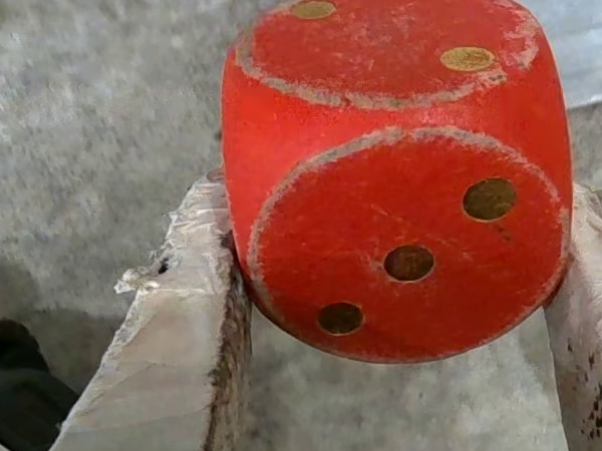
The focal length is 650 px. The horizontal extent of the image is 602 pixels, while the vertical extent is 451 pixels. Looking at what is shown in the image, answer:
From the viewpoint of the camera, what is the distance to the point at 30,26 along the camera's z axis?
570mm

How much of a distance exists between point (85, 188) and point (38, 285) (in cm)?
9.7

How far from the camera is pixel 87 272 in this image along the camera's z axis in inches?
22.85

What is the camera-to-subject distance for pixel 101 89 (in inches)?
22.30

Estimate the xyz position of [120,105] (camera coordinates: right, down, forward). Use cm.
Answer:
(-15.5, -10.3, 56.5)

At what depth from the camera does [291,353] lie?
0.56 m

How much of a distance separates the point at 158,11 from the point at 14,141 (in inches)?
6.73

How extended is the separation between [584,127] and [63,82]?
1.456ft

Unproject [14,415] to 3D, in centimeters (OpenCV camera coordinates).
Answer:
(-15.4, 10.2, 35.4)

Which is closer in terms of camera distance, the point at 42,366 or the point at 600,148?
the point at 600,148

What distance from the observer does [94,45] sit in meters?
0.56

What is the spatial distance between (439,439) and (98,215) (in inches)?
14.00

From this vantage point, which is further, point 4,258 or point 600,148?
point 4,258

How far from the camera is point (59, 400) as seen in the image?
39.6 cm

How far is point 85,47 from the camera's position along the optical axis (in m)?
0.57

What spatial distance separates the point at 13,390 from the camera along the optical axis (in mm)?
374
